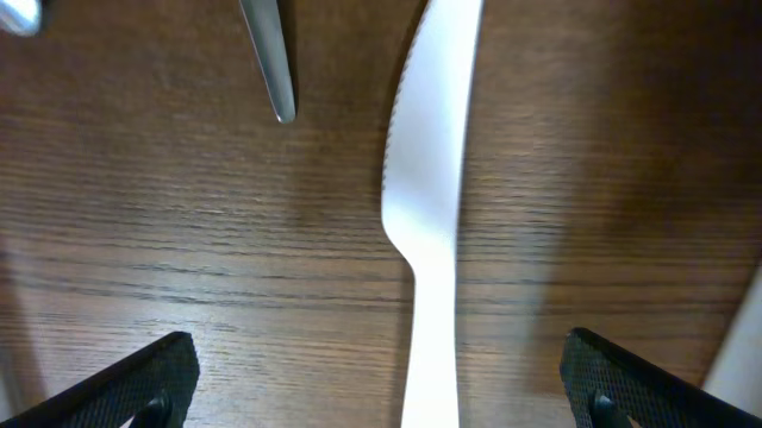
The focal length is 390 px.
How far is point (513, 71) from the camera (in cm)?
10.5
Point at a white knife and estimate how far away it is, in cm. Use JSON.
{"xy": [430, 113], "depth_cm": 10.8}
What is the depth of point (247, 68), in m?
0.107
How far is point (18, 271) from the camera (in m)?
0.130
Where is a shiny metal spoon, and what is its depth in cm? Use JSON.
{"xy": [257, 19], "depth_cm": 10.2}
